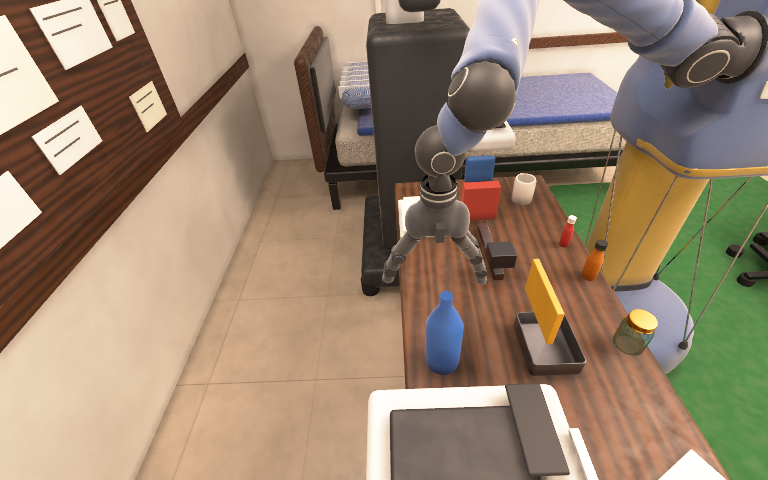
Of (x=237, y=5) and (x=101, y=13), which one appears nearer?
(x=101, y=13)

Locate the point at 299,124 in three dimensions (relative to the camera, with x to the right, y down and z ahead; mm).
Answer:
(-698, -954, 3099)

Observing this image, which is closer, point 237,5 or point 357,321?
point 357,321

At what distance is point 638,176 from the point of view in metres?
1.34

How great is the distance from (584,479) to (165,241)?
5.769 feet

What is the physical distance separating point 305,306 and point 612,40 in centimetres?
280.3

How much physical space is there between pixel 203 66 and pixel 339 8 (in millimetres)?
1029

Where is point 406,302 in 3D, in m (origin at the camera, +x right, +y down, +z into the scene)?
(0.064, 0.177, 1.064)

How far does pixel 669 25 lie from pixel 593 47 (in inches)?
91.26

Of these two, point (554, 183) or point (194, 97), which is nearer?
point (194, 97)

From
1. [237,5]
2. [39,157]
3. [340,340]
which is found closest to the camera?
[39,157]

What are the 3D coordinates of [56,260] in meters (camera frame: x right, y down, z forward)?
(-0.993, 0.062, 1.137)

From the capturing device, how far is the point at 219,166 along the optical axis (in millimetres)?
2269

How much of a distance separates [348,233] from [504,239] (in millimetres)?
1395

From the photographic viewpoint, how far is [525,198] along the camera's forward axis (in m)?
1.35

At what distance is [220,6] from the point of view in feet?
7.86

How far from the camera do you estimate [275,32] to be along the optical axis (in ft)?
8.71

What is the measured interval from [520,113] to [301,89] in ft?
4.43

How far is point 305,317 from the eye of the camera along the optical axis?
6.482 ft

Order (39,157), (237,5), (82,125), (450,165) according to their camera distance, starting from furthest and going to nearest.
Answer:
(237,5) > (82,125) > (39,157) > (450,165)

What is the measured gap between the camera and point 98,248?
1318mm

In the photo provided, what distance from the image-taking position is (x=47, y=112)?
1.07m

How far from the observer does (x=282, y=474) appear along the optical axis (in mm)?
1418
